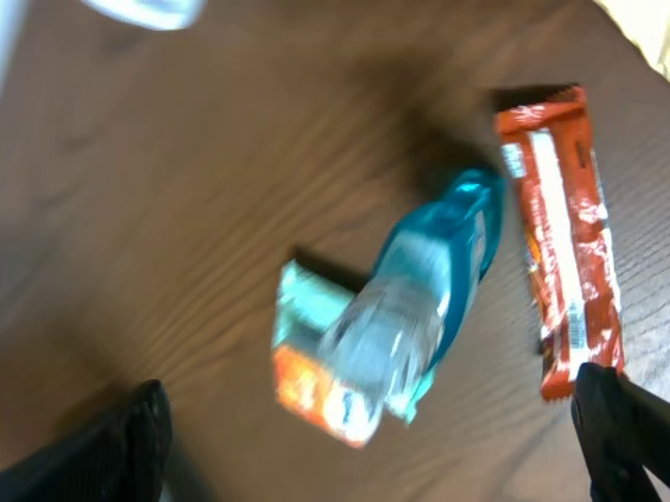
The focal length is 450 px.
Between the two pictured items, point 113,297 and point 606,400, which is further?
point 113,297

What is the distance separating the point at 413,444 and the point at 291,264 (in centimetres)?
17.0

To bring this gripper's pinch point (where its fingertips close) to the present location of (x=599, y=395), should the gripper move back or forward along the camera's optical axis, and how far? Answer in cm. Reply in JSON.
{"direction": "back", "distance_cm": 1.7}

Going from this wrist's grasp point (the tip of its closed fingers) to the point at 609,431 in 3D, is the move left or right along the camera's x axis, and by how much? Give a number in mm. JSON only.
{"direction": "right", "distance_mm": 41}

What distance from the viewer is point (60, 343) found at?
53.1cm

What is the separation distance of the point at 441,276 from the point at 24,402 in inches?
25.64

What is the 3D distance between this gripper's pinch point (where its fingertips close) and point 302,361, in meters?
0.210

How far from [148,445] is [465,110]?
0.814 feet

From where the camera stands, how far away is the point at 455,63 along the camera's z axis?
0.862ft

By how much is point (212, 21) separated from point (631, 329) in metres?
0.346

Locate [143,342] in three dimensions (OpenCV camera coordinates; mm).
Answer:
(-191, 91, 462)

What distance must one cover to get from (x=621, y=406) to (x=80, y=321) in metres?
0.539

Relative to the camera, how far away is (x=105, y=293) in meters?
0.469

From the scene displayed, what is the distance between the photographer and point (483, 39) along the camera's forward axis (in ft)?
0.830

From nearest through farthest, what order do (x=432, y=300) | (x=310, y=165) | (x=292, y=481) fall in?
(x=432, y=300) → (x=310, y=165) → (x=292, y=481)

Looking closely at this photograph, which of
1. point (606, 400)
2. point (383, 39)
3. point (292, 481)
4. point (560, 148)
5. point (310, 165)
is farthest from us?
point (292, 481)

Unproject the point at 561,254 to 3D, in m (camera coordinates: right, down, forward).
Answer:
(0.126, 0.002, 0.243)

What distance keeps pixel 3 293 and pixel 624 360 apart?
2.096 feet

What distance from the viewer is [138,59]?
369 millimetres

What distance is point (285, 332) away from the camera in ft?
1.139

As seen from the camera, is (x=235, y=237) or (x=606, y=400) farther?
(x=235, y=237)

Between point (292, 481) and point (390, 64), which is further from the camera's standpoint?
point (292, 481)

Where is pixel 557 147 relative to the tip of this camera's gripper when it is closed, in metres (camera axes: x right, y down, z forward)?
(0.111, -0.089, 0.135)

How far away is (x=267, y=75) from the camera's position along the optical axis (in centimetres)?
32.1

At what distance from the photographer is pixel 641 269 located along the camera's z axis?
0.247 m

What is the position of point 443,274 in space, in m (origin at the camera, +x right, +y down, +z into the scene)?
(0.039, 0.008, 0.160)

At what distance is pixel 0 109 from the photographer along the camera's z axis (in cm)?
46.4
